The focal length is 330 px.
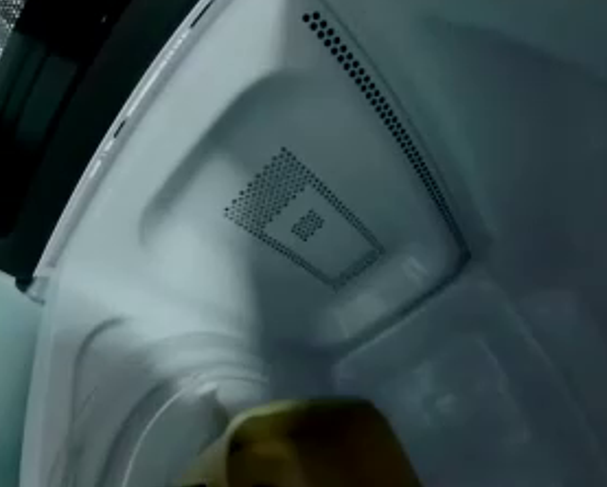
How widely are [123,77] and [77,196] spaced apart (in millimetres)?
66

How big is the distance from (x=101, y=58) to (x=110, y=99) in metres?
0.019

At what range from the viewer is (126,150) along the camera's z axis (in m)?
0.148

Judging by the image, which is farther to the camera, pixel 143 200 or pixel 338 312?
pixel 338 312

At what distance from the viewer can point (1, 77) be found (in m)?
0.122

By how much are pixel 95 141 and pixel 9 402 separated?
148 millimetres

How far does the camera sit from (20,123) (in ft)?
0.435

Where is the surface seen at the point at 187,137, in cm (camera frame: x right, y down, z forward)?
(-5.3, -5.3, 15.5)

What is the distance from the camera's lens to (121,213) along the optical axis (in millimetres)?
163

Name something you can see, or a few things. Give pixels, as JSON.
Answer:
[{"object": "yellow container", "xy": [334, 448]}]

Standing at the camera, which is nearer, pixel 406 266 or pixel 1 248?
pixel 1 248

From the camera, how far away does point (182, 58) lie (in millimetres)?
135

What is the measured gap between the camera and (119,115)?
14.1 cm

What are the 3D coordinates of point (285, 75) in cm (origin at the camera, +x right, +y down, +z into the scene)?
(-0.6, -8.1, 15.9)

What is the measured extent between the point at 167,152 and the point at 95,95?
4.3 cm

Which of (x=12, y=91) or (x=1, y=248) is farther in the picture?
(x=1, y=248)

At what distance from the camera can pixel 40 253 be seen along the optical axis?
161 mm

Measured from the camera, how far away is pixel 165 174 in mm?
161
